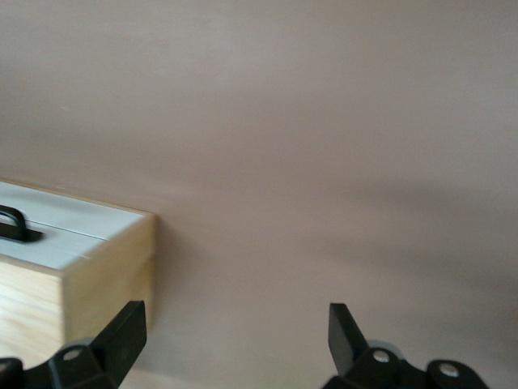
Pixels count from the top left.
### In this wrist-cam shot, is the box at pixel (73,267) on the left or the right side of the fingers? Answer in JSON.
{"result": "left"}

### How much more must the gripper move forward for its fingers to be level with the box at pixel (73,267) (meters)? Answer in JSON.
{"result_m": 0.184}

